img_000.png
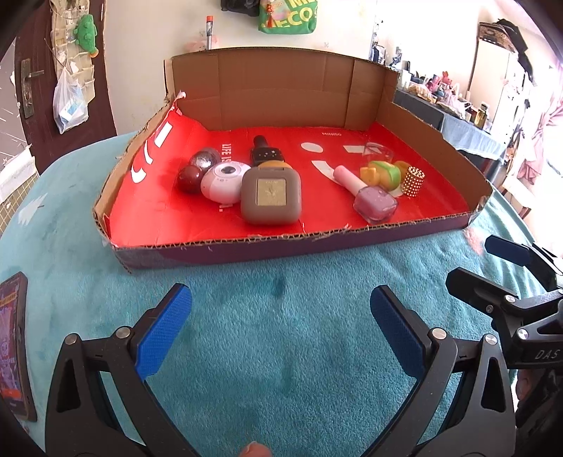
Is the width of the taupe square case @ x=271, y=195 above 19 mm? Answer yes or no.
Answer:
Yes
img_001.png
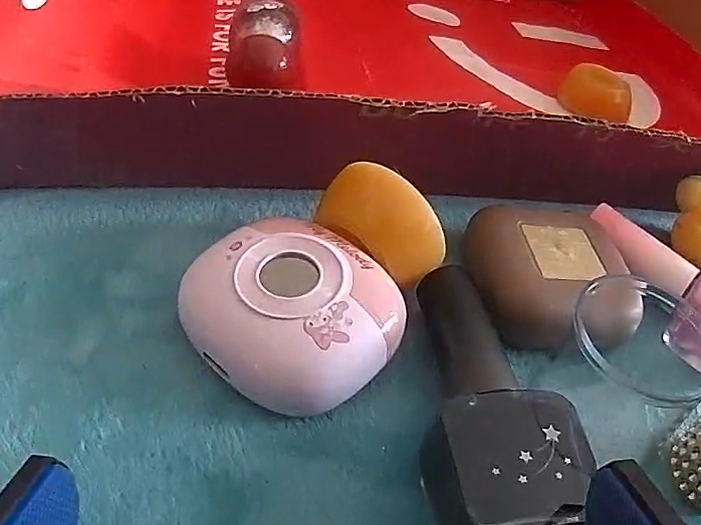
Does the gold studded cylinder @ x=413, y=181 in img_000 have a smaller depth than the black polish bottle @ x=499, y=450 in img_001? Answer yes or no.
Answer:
No
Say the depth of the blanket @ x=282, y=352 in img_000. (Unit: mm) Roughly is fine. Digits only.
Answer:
114
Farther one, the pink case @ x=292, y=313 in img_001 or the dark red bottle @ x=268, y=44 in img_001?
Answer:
dark red bottle
